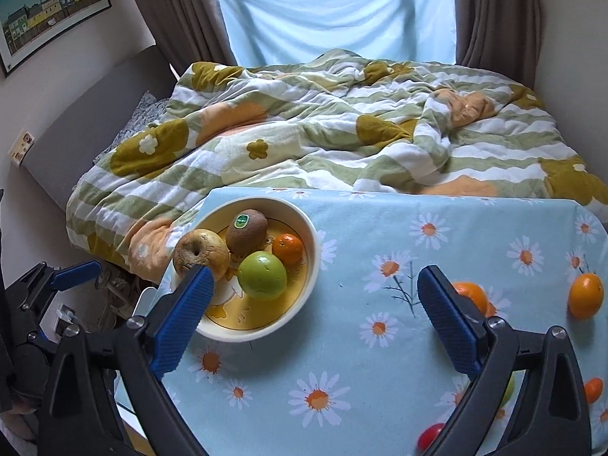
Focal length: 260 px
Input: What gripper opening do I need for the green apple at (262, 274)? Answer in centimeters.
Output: I'd estimate 5.0 centimeters.
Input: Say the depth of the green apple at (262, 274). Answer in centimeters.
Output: That's 25.3 centimeters.
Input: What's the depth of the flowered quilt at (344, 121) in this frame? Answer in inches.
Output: About 28.6 inches.
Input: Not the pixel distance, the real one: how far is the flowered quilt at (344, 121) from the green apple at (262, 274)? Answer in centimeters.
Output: About 57.8 centimeters.
